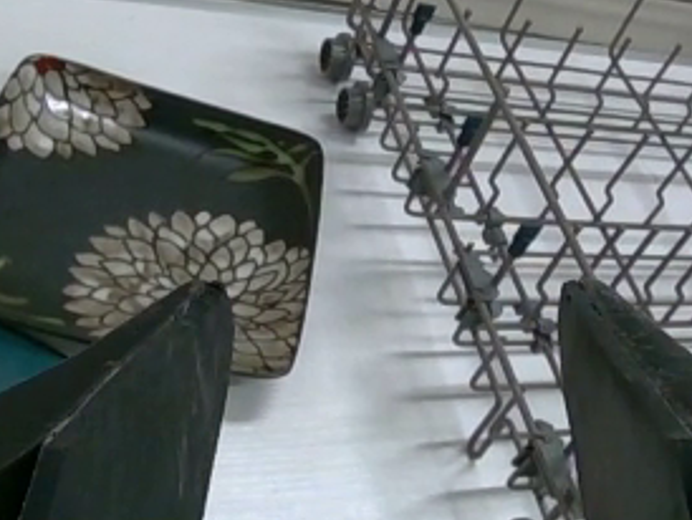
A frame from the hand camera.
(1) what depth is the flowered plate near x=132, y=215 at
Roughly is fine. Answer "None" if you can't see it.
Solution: ~0.56 m
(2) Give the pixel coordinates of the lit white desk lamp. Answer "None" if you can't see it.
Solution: None
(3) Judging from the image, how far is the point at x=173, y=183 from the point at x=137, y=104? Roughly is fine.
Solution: ~0.06 m
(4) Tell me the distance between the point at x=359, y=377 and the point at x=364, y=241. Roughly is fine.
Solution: ~0.10 m
